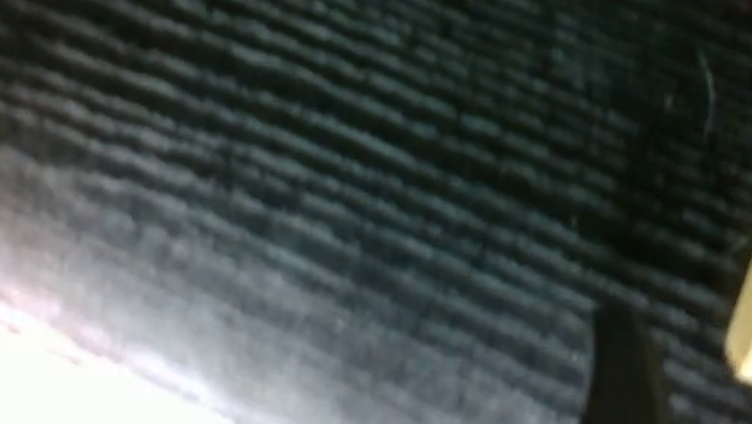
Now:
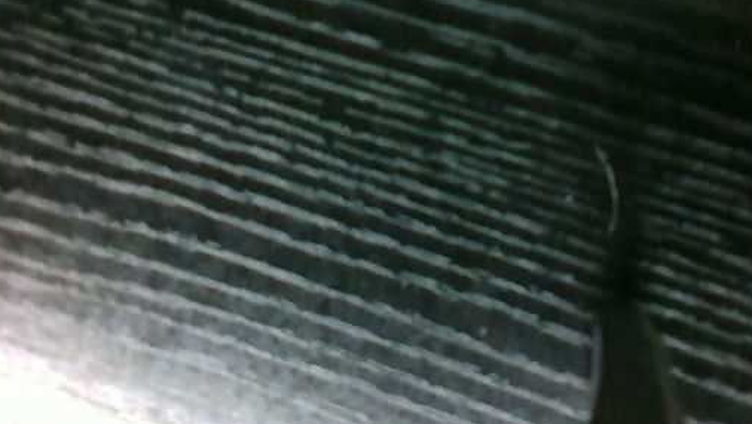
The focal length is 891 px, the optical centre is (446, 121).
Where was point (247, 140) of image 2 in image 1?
[371, 21]
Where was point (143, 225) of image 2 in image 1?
[269, 93]
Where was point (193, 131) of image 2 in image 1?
[323, 8]
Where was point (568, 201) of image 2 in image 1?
[667, 103]
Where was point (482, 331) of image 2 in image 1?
[573, 219]
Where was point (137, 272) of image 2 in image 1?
[260, 134]
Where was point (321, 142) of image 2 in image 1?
[441, 27]
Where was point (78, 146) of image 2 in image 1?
[215, 13]
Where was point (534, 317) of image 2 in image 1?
[619, 213]
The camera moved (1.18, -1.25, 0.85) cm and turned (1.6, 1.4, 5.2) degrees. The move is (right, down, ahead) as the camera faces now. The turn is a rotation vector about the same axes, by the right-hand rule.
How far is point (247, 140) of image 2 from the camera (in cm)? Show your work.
Same point in image 1: (371, 21)
Lens distortion: small
With the camera's turn undone = (371, 21) rotated by (-1.6, -1.4, -5.2) degrees = (342, 54)
Shift in x = 342 − 247 = 95 px
Pixels from centre = 342 − 446 = -104 px
Depth = (focal length × move right − pixels from centre × move ahead) / shift = (891 × 1.18 − (-104) × 0.85) / 95 = (1051.38 − (-88.4)) / 95 = 1139.78 / 95 = 12.0 cm
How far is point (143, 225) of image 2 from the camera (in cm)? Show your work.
Same point in image 1: (269, 93)
Lens distortion: small
With the camera's turn undone = (269, 93) rotated by (-1.6, -1.4, -5.2) degrees = (246, 135)
Shift in x = 246 − 143 = 103 px
Pixels from centre = 246 − 446 = -200 px
Depth = (focal length × move right − pixels from centre × move ahead) / shift = (891 × 1.18 − (-200) × 0.85) / 103 = (1051.38 − (-170)) / 103 = 1221.38 / 103 = 11.9 cm
